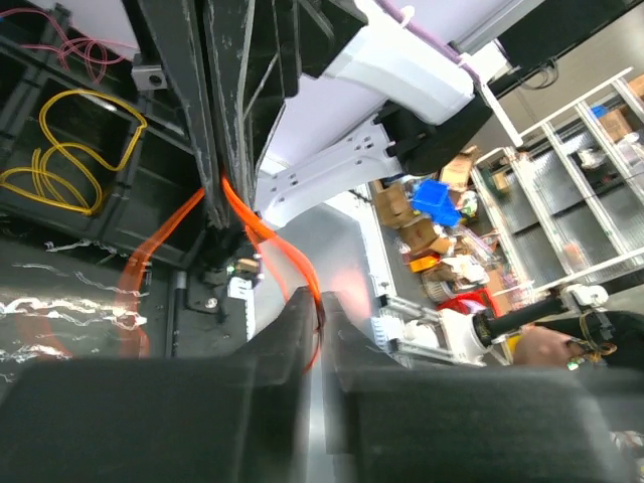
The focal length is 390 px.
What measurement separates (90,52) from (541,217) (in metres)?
3.88

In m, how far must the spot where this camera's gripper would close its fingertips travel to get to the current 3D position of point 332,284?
0.69

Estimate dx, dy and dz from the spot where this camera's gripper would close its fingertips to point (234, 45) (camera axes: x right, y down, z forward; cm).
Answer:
(-2.8, -8.8, -1.6)

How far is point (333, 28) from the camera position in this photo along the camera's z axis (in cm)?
26.3

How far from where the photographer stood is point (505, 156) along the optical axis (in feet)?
13.02

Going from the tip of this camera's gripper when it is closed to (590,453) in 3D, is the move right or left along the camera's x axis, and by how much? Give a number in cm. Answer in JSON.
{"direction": "right", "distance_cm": 2.7}

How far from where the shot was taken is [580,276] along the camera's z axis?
133.53 inches

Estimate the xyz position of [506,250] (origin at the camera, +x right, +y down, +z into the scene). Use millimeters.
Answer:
(1739, 46, 3707)

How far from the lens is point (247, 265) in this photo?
0.65m

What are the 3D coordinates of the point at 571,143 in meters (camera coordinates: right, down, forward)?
(2.240, -0.922, 3.513)

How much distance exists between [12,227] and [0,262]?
0.04 m

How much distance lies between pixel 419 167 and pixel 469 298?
8.151 ft

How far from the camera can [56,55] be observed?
1.599 ft

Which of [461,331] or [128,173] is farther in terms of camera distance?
[461,331]

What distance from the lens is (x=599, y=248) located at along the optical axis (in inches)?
131.28

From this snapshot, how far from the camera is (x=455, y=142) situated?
1.434ft

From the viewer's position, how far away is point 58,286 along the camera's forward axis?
44.6 centimetres

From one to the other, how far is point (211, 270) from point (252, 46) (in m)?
0.47

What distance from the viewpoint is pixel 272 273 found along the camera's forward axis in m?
0.72

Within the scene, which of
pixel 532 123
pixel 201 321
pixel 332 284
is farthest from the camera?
pixel 532 123

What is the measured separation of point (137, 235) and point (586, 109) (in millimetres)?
4029

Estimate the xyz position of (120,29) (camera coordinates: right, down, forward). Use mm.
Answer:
(-323, -343, 617)

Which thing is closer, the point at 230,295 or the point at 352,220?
the point at 230,295

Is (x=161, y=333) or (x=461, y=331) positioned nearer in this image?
(x=161, y=333)

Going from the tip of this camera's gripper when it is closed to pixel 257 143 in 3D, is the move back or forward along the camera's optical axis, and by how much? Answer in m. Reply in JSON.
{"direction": "forward", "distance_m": 0.043}

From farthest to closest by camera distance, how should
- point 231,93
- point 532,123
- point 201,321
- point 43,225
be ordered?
point 532,123 > point 201,321 > point 43,225 > point 231,93

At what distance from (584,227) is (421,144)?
370.2 centimetres
